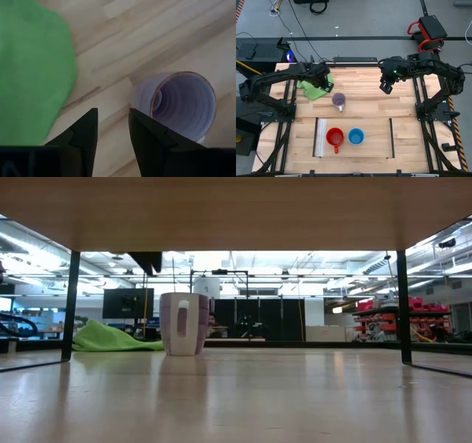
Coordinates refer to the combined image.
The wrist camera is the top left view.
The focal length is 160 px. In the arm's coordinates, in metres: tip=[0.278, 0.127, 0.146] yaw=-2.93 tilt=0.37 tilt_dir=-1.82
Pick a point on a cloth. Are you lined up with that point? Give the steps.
Cloth: at (2, 74)
Going straight down, the gripper lands at: (91, 99)
Error right in the picture ≈ -0.131 m
Error up in the picture ≈ 0.041 m
Picture right, in the arm's axes = (cos(yaw), sin(yaw)) = (cos(-2.93), sin(-2.93)) = (-0.978, -0.210)
Picture up, in the arm's axes = (-sin(yaw), cos(yaw)) = (0.210, -0.978)
Move = error right · picture right + error up · picture up = -0.131 · (-0.978, -0.210) + 0.041 · (0.210, -0.978) = (0.137, -0.013) m
New position = tip + move = (0.278, 0.127) + (0.137, -0.013) = (0.415, 0.114) m
Distance to move = √(0.137² + (-0.013)²) = 0.138 m
Lined up (within 0.02 m)? 0.138 ≥ 0.02, so no
